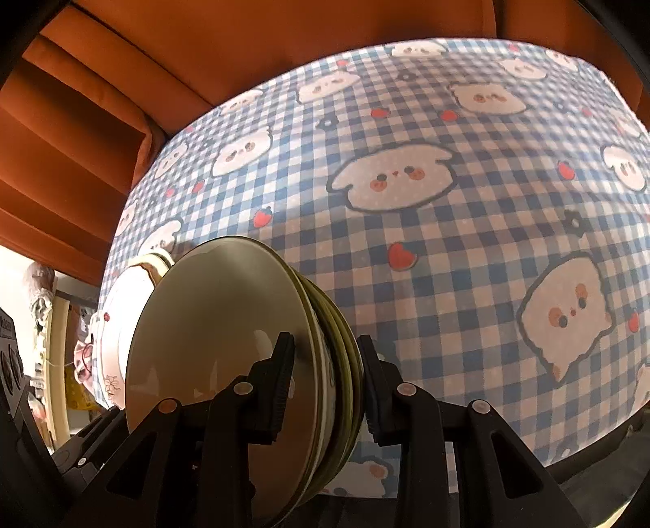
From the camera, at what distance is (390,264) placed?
7.18 inches

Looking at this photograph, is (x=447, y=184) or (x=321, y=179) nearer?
(x=447, y=184)

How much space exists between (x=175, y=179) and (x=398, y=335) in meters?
0.417

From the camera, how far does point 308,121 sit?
0.274 m

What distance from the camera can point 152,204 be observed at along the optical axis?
0.361 metres

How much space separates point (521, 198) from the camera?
15.6cm

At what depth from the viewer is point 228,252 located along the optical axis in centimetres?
10.8

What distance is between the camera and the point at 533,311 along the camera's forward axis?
0.132 metres

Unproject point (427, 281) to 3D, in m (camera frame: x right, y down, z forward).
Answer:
(0.075, 0.002, 0.169)

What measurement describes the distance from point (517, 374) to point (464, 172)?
16.9cm

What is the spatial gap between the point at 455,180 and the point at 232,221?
0.745ft

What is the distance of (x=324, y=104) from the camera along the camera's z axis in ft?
0.906

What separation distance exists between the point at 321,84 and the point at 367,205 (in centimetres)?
25.9

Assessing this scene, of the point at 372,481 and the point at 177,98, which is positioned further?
the point at 177,98

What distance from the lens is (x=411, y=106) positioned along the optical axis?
226 mm

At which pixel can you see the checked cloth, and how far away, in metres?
(466, 227), 0.168 metres

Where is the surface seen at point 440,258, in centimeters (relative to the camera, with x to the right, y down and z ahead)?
(8.6, -1.5, 17.0)

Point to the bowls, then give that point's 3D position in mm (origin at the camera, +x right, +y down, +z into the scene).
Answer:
(228, 365), at (-55, 51, 132)

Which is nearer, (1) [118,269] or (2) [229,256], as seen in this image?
(2) [229,256]
